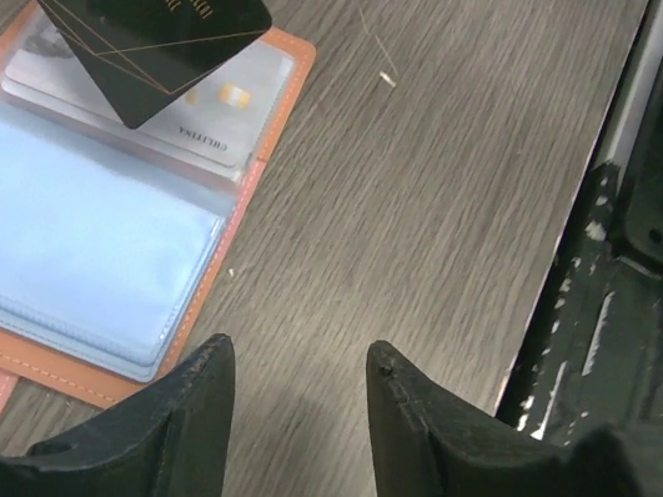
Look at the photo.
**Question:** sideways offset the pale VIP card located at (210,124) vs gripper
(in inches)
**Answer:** Left by 1.3 in

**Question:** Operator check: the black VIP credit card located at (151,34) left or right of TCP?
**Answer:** Left

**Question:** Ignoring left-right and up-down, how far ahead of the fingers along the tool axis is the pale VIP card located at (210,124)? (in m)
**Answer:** 0.088 m

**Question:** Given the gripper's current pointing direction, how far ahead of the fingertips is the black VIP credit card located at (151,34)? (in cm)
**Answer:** 6.8 cm

